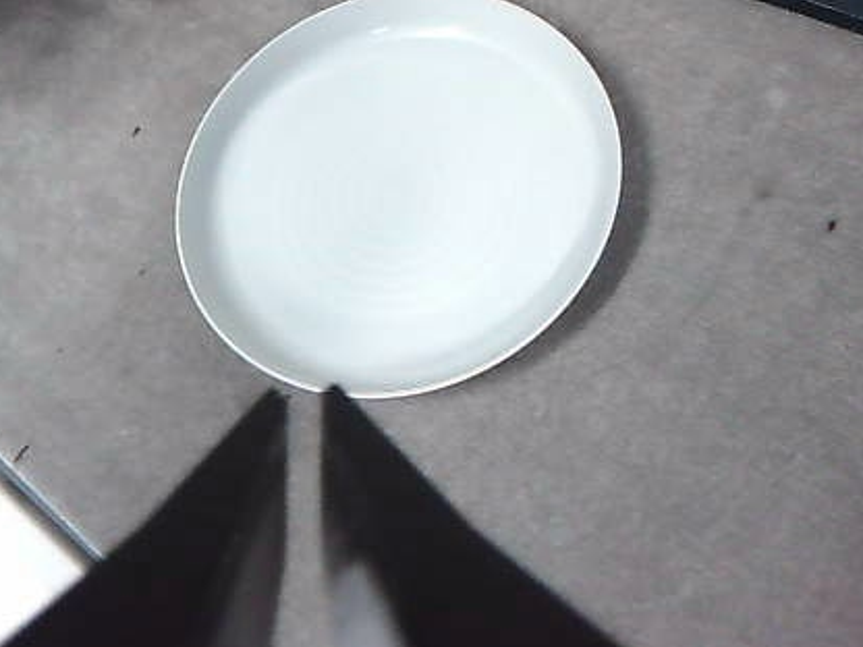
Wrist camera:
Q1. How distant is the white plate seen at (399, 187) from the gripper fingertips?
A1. About 27.3 cm.

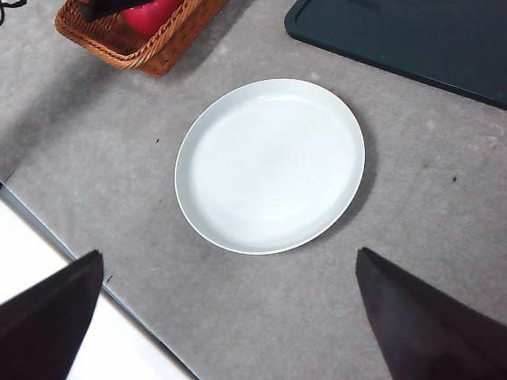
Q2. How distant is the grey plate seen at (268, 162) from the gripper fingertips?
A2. About 27.4 cm.

